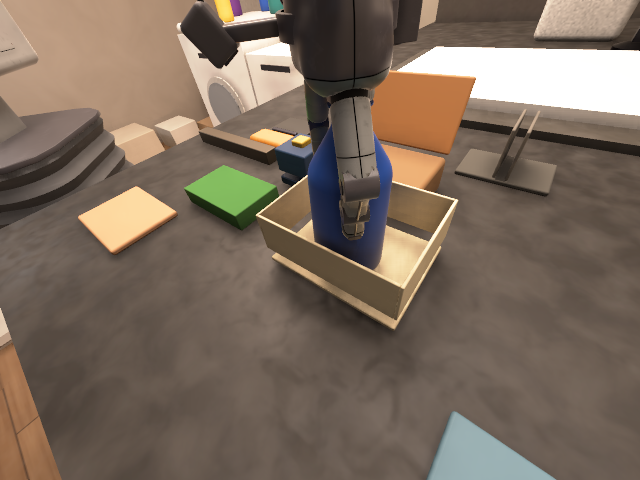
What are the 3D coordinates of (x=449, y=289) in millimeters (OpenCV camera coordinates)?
(133, 51, 263)

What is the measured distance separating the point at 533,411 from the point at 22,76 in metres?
3.401

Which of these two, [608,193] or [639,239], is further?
[608,193]

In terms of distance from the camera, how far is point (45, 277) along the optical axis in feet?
1.099

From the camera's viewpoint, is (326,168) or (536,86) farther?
(536,86)

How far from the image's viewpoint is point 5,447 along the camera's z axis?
3.300ft

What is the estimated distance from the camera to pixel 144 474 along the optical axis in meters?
0.185

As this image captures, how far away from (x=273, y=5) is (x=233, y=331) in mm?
2406

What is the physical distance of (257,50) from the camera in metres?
1.705

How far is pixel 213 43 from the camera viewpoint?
13.9 cm

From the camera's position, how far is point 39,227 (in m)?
0.416

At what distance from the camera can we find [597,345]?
0.700 ft

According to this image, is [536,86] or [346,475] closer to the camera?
[346,475]

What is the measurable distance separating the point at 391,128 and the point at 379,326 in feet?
0.927

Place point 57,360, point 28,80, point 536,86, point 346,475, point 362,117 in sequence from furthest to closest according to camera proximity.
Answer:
point 28,80
point 536,86
point 57,360
point 346,475
point 362,117

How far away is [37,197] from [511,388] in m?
0.775

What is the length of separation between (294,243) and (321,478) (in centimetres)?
17.6

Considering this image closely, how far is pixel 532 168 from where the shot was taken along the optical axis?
0.376 m

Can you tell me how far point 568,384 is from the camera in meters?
0.197

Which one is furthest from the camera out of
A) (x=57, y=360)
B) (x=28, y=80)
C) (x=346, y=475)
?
(x=28, y=80)

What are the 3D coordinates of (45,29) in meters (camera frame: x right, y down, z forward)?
(-2.160, -1.656, 2.012)

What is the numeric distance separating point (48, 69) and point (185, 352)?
3184 millimetres

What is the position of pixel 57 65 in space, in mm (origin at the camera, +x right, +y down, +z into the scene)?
(-2187, -1454, 2130)
